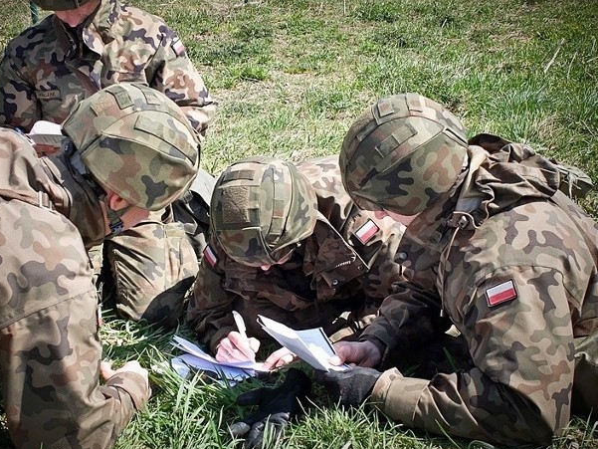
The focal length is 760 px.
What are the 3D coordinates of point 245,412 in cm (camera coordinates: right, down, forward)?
(-24, 85, 342)

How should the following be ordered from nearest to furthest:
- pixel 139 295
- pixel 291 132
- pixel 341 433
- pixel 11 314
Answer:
pixel 11 314, pixel 341 433, pixel 139 295, pixel 291 132

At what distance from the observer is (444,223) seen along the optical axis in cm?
314

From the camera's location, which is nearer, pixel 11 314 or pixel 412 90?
pixel 11 314

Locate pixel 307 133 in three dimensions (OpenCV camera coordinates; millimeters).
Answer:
(75, -771, 6444)

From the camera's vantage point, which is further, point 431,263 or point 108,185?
point 431,263

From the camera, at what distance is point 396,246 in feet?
13.1

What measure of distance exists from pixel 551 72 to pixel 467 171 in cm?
471

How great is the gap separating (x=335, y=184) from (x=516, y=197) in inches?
47.0

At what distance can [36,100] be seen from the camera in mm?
5012

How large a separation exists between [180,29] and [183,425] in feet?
25.0

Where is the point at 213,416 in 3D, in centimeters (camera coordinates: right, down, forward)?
(-38, 85, 335)

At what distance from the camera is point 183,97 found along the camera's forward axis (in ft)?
16.3

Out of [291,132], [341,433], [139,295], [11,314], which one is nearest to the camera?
[11,314]

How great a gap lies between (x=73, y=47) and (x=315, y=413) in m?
2.96

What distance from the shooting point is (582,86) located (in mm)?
6848

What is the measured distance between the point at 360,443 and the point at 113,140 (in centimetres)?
156

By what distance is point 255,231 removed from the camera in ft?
11.3

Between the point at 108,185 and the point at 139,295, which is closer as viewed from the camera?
the point at 108,185

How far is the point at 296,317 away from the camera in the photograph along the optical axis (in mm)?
4053

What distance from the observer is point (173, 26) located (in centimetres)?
1016

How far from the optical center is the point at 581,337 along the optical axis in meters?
3.16

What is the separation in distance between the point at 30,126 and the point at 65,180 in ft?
7.61
